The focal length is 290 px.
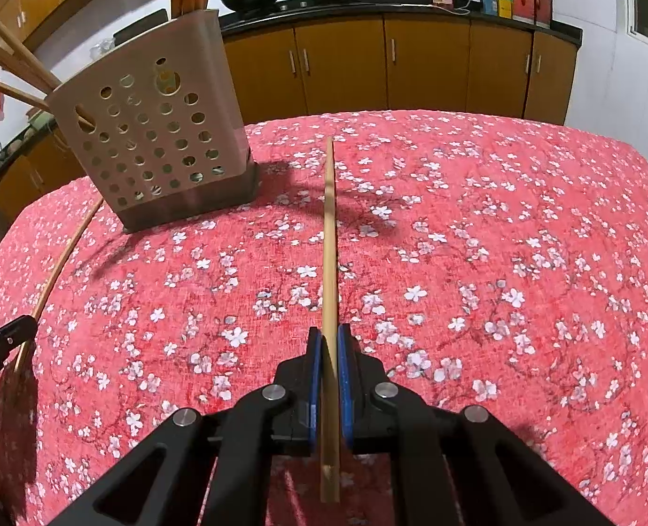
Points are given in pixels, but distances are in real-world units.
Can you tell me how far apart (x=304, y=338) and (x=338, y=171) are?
0.465 feet

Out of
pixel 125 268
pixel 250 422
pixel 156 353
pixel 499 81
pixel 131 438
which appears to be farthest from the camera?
pixel 499 81

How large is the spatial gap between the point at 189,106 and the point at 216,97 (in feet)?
0.06

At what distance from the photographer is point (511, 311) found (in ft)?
0.41

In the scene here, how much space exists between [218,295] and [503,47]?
1578 mm

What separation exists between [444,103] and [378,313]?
4.690ft

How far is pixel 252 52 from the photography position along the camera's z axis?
0.97 m

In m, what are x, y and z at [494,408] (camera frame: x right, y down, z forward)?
(0.072, 0.062, 0.097)

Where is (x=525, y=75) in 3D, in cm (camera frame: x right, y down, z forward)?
(103.2, -96.9, 98.7)

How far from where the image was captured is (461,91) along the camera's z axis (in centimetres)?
111.9

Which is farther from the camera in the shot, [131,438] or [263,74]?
[263,74]

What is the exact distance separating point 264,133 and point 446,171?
0.19 metres

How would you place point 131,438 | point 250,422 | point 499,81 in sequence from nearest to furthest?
point 250,422
point 131,438
point 499,81

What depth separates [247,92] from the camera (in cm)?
111.7

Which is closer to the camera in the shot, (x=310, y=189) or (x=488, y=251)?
(x=488, y=251)

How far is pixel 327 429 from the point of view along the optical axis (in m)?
0.10

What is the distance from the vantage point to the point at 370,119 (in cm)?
28.5

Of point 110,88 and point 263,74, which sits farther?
point 263,74

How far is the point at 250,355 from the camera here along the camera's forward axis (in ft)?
0.43

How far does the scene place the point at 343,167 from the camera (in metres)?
0.23

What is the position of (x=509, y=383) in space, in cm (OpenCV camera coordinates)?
(8.2, 5.4, 10.2)

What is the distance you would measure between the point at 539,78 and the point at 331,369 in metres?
1.76

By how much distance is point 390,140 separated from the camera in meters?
0.25
